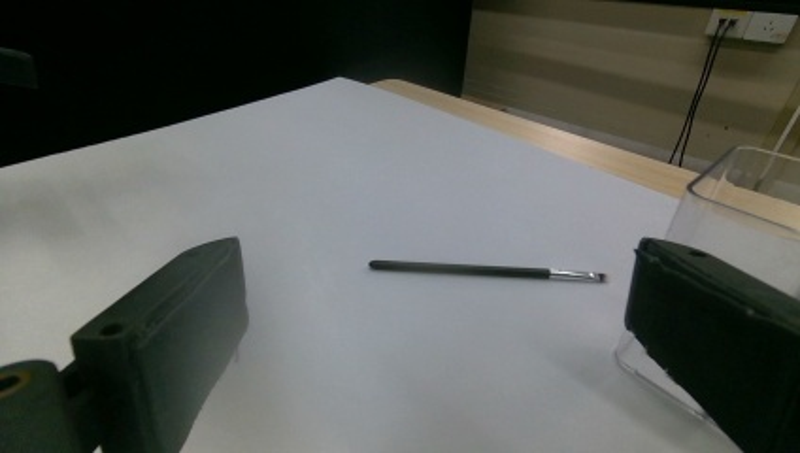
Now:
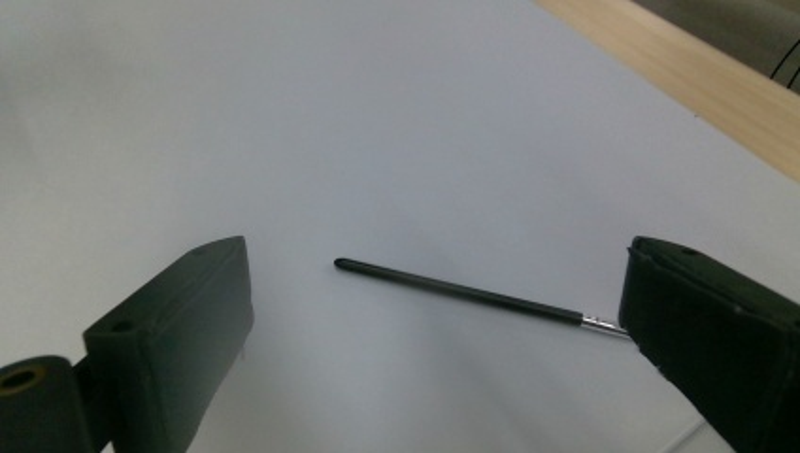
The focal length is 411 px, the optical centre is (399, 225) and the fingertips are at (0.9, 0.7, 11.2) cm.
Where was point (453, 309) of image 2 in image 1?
[461, 281]
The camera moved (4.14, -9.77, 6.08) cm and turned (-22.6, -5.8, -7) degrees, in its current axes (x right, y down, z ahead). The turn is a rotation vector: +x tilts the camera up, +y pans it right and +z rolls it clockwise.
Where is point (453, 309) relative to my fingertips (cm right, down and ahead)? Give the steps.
Match in image 1: (461, 281)
Lens distortion: small
With the camera's turn undone = (461, 281) rotated by (22.6, 5.8, 7) degrees = (509, 126)
Parallax in y = 126 - 309 = -183 px
Pixels from centre = 126 - 225 = -99 px
Depth = (focal length * move down - pixels from centre * move ahead) / parallax = (411 * (-9.77) - (-99) * 6.08) / (-183) = (-4015.47 - (-601.92)) / (-183) = -3413.55 / (-183) = 18.7 cm
Right of the camera = (x - centre x) * depth / focal length = (453 - 399) * 18.7 / 411 = 2.5 cm
Down from the camera = (y - centre y) * depth / focal length = (309 - 225) * 18.7 / 411 = 3.8 cm
From the fingertips = (right, down, depth) - fingertips = (2.5, 3.8, 18.7) - (0.9, 0.7, 11.2) = (1.6, 3.1, 7.5) cm
Between the fingers? no
